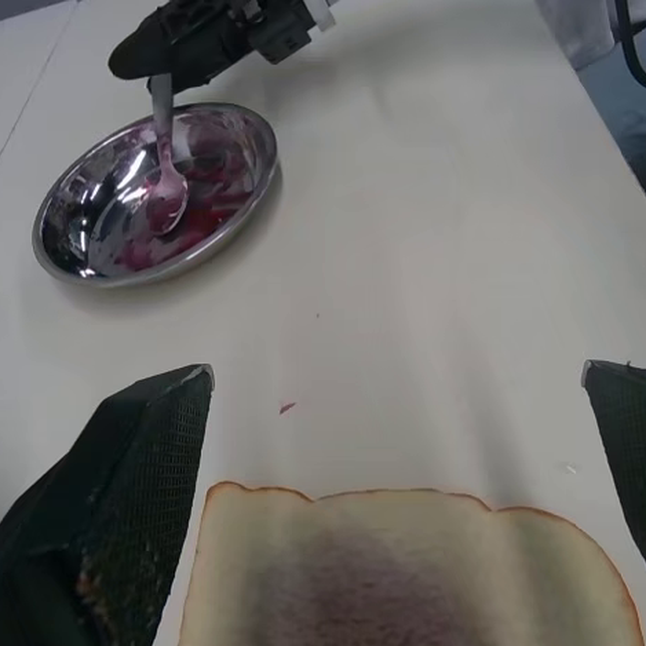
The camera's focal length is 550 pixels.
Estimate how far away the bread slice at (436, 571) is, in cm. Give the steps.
Actual size ~ 12.6 cm
Edge pixels: (193, 571), (616, 571)
Apparent size = 616 - 193 = 423 px
Depth = focal length * actual size / apparent size = 550 * 12.6 / 423 = 16.4 cm
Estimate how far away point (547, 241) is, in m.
0.228
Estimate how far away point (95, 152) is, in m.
0.314
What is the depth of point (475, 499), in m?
0.173
